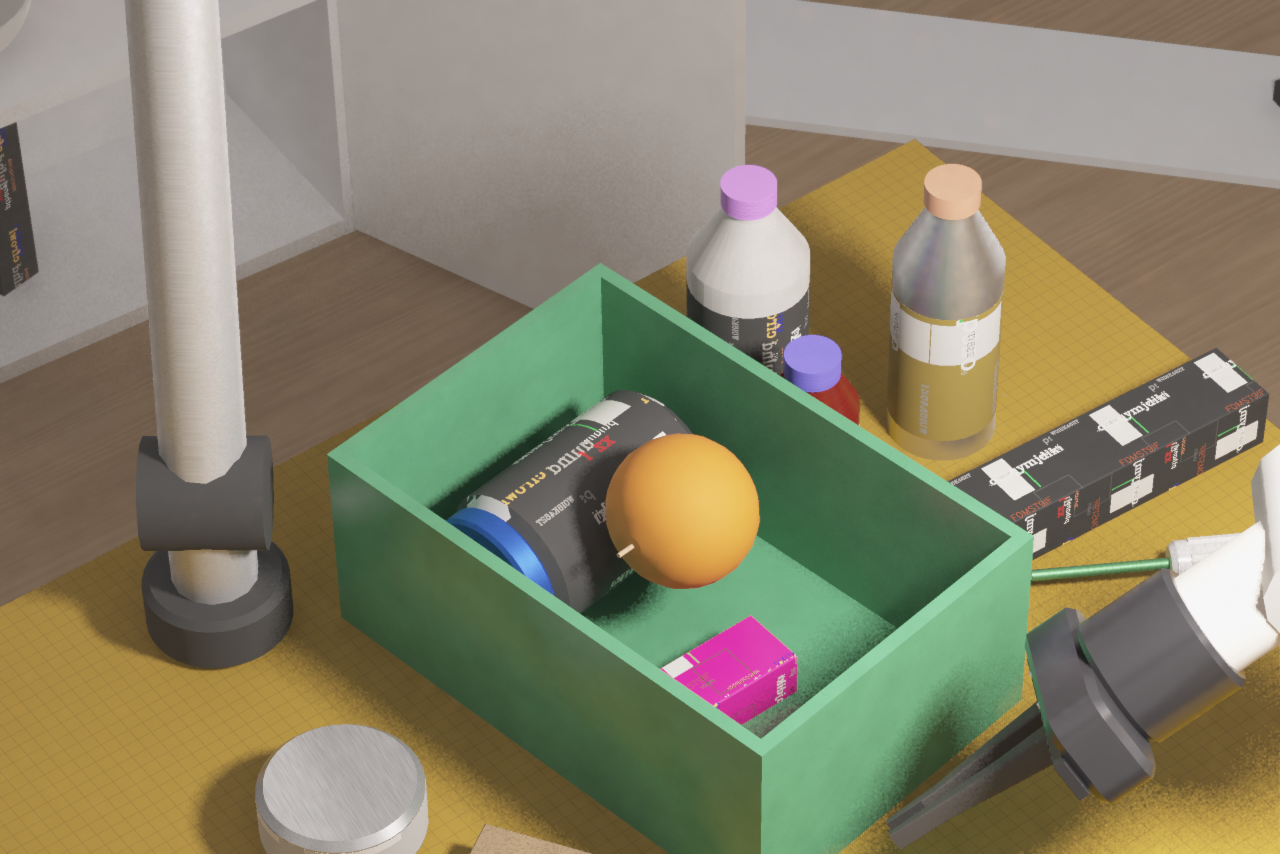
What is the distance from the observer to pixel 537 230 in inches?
132.66

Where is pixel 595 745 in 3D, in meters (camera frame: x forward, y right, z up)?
(2.098, -0.022, -0.159)

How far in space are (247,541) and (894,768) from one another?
1.141 ft

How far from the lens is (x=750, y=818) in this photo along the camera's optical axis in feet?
6.648

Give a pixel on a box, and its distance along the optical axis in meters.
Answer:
[1123,451], 2.251 meters

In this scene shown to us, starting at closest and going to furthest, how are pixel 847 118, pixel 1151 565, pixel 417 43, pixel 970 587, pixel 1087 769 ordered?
1. pixel 1087 769
2. pixel 970 587
3. pixel 1151 565
4. pixel 417 43
5. pixel 847 118

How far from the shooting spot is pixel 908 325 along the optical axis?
7.366 feet

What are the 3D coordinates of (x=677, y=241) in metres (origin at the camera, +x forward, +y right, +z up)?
(3.278, 0.029, 0.145)

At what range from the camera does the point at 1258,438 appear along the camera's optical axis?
2.303 m

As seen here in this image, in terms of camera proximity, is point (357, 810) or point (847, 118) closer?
point (357, 810)

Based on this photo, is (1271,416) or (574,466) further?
(1271,416)

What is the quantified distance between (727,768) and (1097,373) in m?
0.441

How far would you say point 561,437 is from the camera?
7.221ft

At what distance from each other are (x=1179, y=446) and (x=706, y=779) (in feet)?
1.241

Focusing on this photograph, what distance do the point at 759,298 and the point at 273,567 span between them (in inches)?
11.56

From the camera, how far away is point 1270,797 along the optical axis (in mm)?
2124

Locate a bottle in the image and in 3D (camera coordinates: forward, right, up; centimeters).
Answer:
(945, 322), at (223.1, 16.2, 5.5)

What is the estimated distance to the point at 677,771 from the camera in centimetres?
205.3

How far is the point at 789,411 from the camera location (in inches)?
85.57
